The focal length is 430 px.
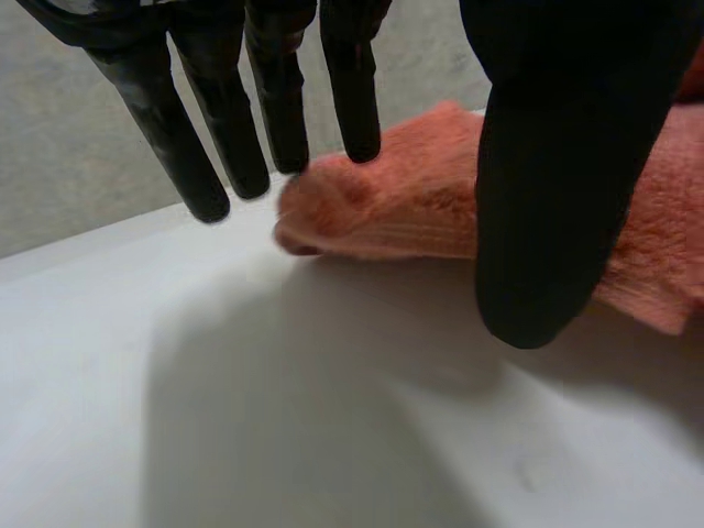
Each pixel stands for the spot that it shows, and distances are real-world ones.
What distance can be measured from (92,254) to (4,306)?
8.8cm

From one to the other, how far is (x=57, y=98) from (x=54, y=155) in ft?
0.198

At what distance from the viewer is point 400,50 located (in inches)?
22.77

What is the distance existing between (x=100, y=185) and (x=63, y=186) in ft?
0.122

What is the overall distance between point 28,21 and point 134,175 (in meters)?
0.172

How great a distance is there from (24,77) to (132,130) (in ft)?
0.349

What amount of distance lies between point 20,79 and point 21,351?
14.38 inches

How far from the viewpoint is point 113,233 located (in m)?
0.431

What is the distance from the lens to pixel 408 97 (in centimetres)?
60.2

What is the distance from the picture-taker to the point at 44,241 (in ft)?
1.607

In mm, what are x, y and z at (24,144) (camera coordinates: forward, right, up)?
(458, -351, 132)

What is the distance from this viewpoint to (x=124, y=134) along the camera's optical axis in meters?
0.489

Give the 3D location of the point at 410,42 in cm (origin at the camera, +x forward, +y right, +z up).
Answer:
(58.0, 7.8, 30.5)

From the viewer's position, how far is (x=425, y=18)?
22.76 inches

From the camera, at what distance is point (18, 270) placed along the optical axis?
1.277 ft

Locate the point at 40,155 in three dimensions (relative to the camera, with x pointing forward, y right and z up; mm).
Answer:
(465, -340, 122)

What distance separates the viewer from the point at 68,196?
48.6 cm

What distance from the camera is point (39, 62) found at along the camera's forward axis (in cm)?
44.2
